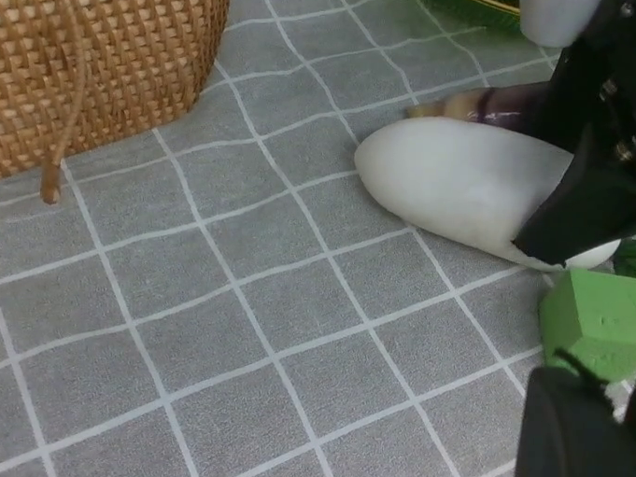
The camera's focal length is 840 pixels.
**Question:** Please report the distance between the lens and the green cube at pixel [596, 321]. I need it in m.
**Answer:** 0.353 m.

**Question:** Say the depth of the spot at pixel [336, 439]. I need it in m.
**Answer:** 0.348 m.

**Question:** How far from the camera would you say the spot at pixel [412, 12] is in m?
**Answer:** 0.528 m.

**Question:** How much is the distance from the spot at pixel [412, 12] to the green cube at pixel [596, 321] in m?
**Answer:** 0.254 m.

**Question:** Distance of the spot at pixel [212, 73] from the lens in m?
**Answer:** 0.455 m.

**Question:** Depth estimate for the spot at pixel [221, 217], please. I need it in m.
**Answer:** 0.401 m.

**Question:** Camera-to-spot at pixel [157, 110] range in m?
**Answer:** 0.414 m.

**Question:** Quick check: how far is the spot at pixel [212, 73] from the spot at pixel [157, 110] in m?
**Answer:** 0.053 m.

